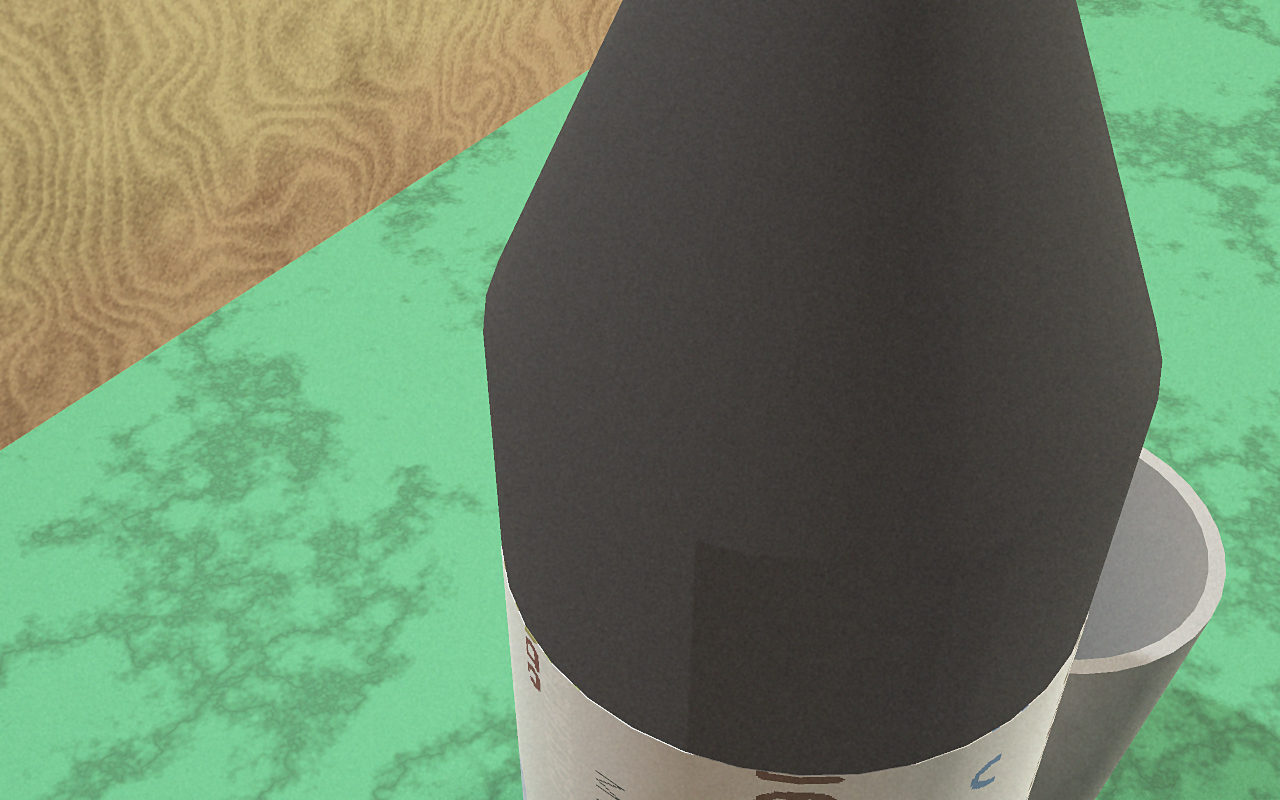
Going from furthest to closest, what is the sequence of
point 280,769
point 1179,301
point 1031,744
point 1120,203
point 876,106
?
point 1179,301 > point 280,769 > point 1031,744 > point 1120,203 > point 876,106

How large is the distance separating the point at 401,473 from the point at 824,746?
26.3 centimetres

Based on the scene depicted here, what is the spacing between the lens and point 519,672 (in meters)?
0.193

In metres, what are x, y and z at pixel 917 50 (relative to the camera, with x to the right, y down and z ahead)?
(0.023, -0.030, 0.125)

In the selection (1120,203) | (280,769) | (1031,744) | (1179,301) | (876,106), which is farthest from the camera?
(1179,301)

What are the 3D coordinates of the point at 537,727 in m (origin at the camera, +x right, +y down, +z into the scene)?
(-0.013, 0.043, 0.192)

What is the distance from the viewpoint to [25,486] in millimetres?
405

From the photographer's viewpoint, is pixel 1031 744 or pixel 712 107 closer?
pixel 712 107

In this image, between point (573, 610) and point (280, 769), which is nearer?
point (573, 610)

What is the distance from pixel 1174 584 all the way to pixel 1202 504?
0.055 ft

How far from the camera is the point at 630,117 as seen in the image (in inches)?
5.43

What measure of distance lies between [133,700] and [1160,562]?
235mm

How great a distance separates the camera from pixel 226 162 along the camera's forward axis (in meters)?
0.485

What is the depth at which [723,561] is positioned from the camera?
14.3 cm

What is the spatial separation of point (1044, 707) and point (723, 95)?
0.090 meters

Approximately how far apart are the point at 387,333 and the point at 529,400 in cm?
30.9

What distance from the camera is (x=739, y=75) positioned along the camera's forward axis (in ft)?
0.421

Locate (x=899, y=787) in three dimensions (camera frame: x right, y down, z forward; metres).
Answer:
(0.030, 0.044, 0.168)

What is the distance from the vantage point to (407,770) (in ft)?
1.111

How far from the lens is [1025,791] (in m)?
0.195

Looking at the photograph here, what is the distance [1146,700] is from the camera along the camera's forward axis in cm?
26.7

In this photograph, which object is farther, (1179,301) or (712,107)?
(1179,301)

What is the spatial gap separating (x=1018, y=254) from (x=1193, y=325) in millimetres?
352
